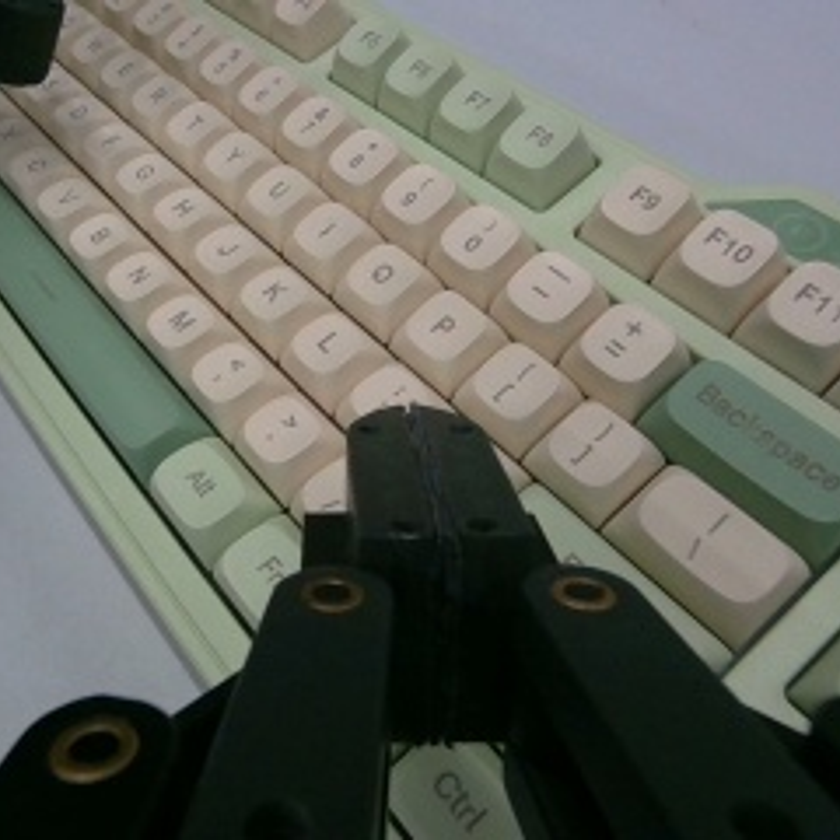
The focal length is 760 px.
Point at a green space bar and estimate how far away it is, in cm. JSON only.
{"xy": [138, 411], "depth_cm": 15.7}
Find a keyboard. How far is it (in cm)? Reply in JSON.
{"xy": [278, 229], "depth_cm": 17.6}
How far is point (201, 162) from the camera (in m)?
0.19
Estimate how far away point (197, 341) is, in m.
0.16
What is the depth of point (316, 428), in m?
0.15
